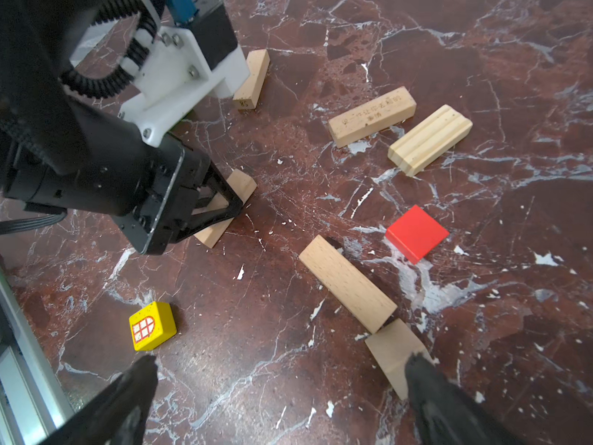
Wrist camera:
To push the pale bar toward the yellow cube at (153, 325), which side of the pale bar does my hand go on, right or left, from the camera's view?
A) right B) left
A
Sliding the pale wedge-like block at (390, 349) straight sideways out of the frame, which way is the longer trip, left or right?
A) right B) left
B
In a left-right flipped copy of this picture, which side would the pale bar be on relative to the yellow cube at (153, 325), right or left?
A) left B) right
A
